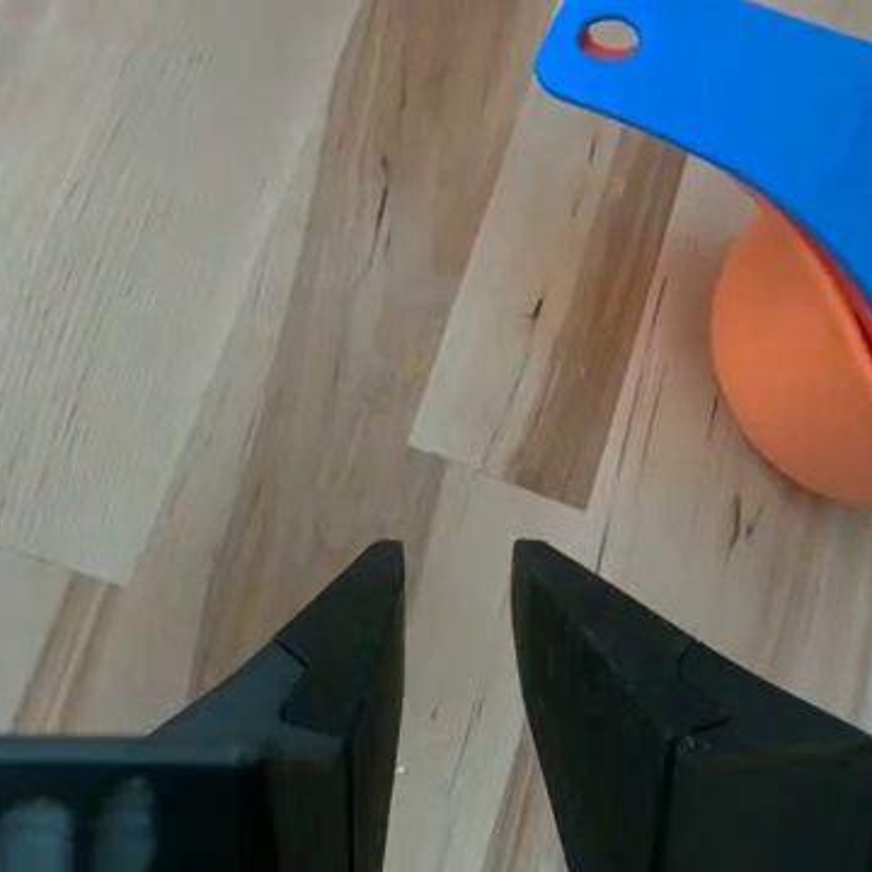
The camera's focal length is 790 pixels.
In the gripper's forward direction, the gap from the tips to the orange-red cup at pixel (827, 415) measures 49 mm.
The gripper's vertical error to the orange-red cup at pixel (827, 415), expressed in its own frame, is 9 mm up.
